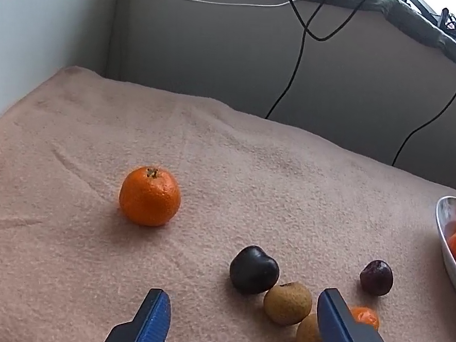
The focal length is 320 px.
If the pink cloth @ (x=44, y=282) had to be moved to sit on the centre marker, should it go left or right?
Right.
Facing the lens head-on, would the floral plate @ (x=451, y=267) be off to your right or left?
Left.
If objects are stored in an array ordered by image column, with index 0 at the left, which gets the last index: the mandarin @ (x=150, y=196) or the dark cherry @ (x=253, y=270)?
The dark cherry.
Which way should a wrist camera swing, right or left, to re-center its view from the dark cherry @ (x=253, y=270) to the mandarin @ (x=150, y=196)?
Left.
